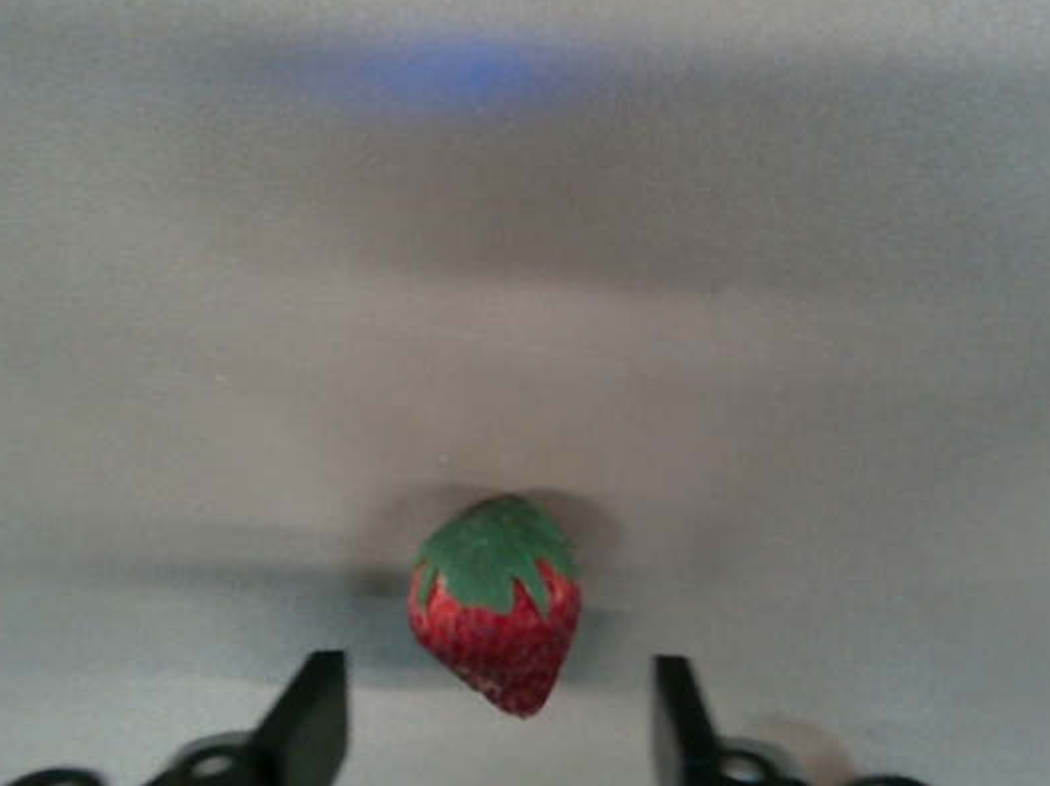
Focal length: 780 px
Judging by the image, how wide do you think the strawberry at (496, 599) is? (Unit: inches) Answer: 1.2 inches
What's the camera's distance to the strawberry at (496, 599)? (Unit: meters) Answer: 0.128 meters
